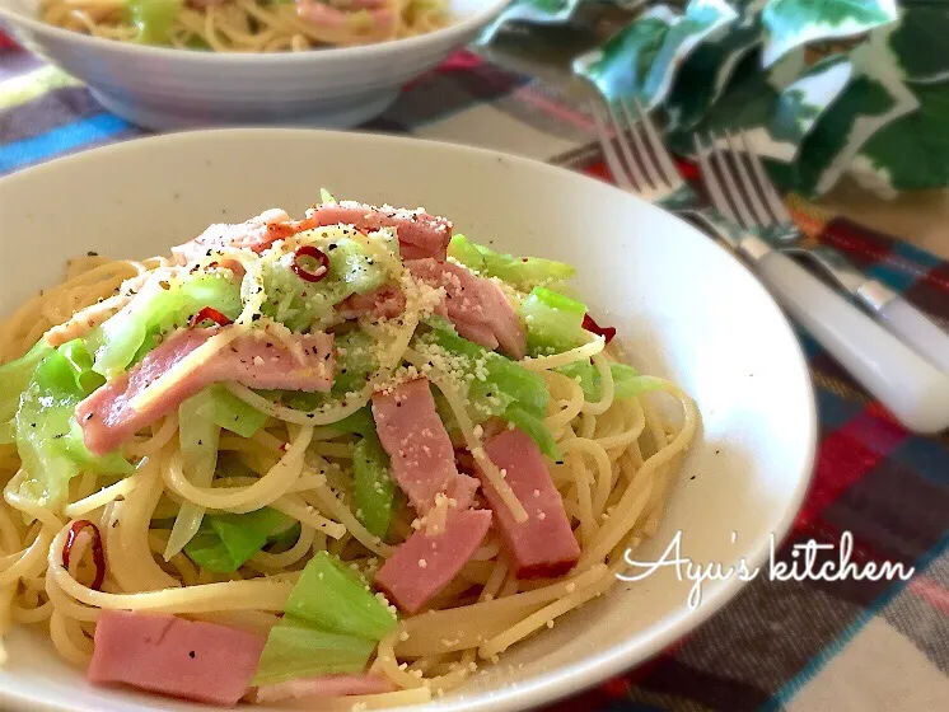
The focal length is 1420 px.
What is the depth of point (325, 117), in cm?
46.0
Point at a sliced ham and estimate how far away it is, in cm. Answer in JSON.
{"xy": [223, 365], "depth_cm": 30.8}
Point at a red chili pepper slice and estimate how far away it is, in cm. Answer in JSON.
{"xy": [96, 549], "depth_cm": 31.3}
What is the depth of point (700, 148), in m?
0.49
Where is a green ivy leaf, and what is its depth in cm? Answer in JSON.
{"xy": [854, 120], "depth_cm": 47.9}
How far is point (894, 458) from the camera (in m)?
0.38
